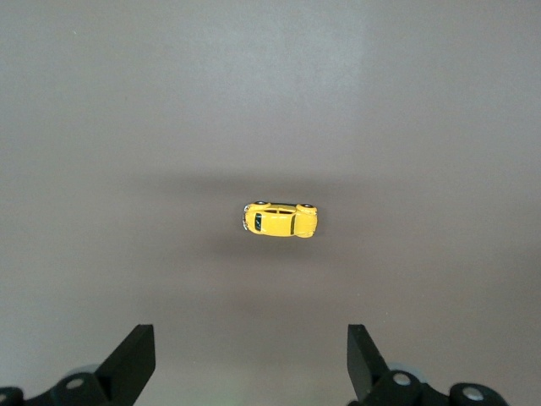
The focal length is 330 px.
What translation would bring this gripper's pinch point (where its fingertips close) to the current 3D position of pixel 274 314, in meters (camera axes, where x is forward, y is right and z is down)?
(0.379, 0.012, 0.116)

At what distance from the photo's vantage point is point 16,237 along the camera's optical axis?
0.509 m

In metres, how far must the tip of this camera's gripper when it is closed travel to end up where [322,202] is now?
0.347

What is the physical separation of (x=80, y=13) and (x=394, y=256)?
1.843ft

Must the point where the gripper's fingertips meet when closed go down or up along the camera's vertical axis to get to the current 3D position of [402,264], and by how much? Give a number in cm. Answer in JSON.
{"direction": "down", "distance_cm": 2.9}

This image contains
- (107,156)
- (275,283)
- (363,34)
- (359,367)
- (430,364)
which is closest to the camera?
(359,367)

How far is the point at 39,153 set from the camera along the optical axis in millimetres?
475

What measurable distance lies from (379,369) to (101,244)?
50.3cm

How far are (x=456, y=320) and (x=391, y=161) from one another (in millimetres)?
297

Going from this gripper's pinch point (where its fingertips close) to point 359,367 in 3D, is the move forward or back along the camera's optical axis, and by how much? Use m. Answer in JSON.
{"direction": "back", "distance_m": 0.035}

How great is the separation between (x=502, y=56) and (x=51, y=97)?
62.3 centimetres

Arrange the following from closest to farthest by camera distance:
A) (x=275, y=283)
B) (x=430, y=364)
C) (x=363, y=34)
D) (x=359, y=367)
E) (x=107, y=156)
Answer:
(x=359, y=367) → (x=363, y=34) → (x=107, y=156) → (x=275, y=283) → (x=430, y=364)

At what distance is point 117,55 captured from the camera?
44.0 centimetres

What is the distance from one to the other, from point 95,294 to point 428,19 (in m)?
0.640

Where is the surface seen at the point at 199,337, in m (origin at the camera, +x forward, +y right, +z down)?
(0.556, -0.126, 0.223)

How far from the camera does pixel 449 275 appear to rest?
20.60 inches

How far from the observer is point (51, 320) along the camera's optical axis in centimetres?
54.8

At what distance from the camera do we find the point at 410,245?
1.674ft

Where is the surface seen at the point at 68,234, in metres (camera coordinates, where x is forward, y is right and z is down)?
(0.508, -0.320, 0.044)

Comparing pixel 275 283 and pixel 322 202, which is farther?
pixel 275 283

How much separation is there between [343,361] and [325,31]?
52.2cm

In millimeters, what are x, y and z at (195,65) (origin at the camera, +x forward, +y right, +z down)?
(444, -105, -192)

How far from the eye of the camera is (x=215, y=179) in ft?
1.591

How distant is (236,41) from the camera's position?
1.430 ft

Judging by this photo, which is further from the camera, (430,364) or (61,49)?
(430,364)

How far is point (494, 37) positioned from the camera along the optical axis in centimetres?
43.2

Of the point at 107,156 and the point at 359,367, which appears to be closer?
the point at 359,367
